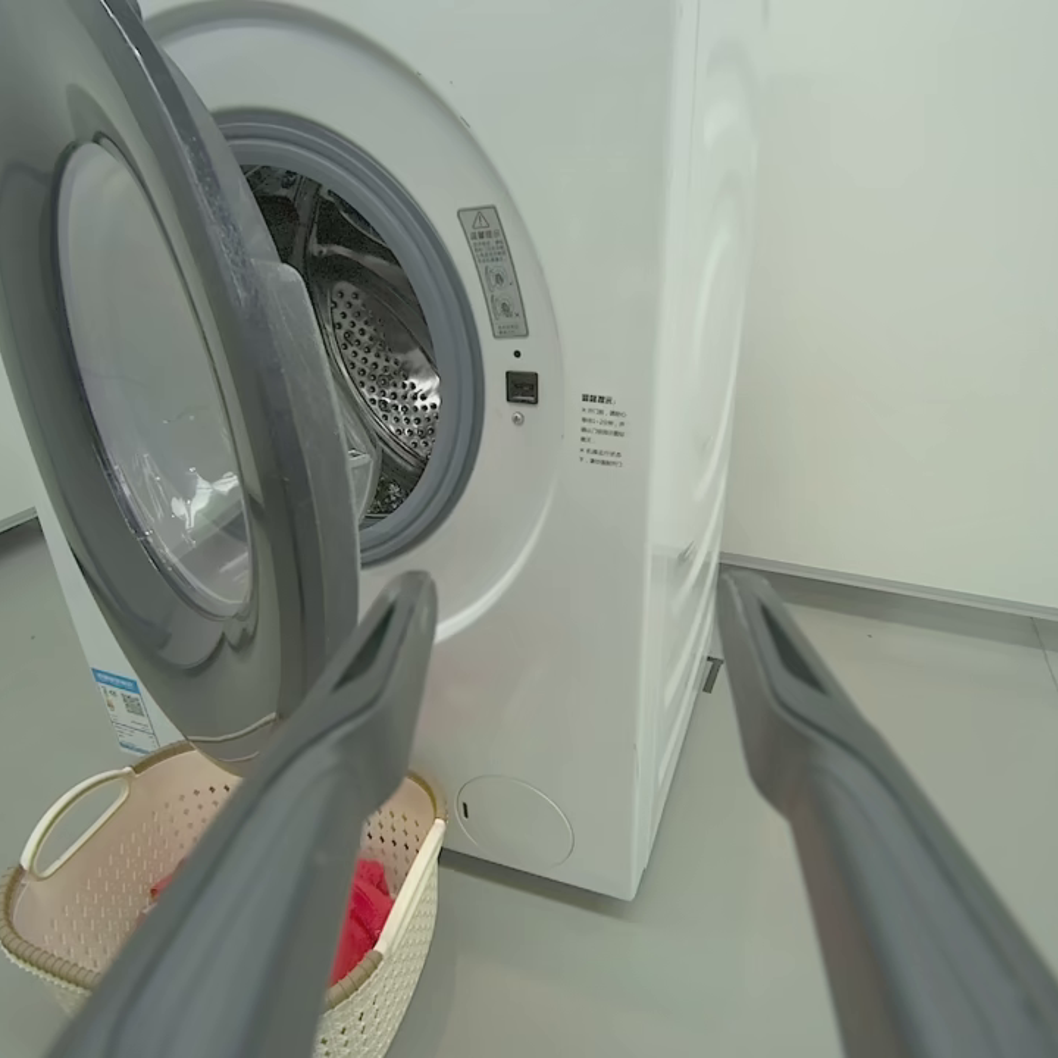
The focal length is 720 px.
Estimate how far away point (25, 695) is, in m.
0.897
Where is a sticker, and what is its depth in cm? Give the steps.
Position in the image: (479, 218)
Edges: (476, 208), (514, 337)
Apparent size = √((514 - 476)² + (337 - 208)²) = 134 px
Actual size ≈ 7.6 cm
Distance = focal length × actual size / apparent size = 720 × 7.6 / 134 = 40.8 cm
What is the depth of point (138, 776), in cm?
57.7
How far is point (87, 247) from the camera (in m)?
0.502
